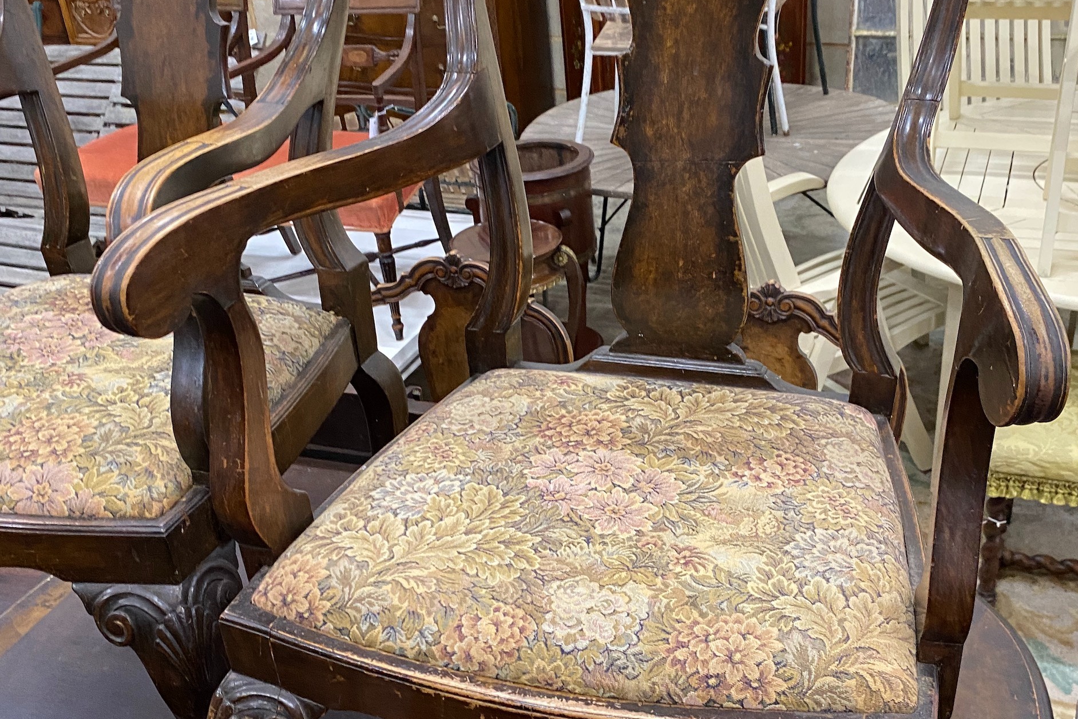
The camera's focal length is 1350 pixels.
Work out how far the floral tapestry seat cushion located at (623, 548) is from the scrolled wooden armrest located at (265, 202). about 0.402 m
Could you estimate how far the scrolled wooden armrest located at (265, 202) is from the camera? about 1.089 m
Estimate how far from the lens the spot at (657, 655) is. about 0.986 m
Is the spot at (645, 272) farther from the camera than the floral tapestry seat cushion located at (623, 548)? yes
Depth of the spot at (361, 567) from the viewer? about 1.067 m
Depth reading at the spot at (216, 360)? about 1.099 m
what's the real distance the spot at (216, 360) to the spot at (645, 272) about 0.464 m
